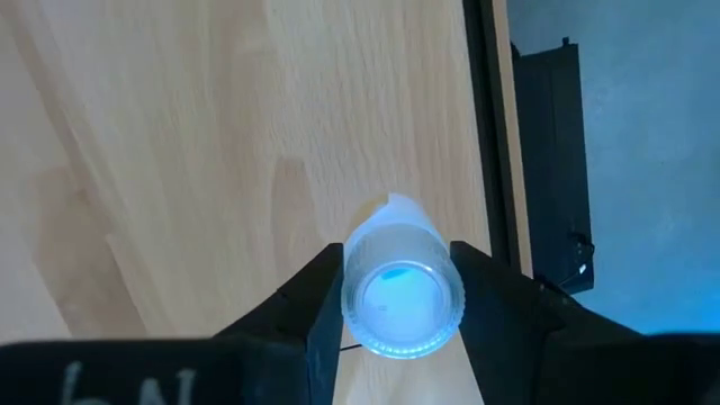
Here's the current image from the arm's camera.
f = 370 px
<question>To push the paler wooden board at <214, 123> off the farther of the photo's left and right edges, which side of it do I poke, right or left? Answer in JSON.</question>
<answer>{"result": "left"}</answer>
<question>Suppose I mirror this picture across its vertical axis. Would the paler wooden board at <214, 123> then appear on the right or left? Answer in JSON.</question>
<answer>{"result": "right"}</answer>
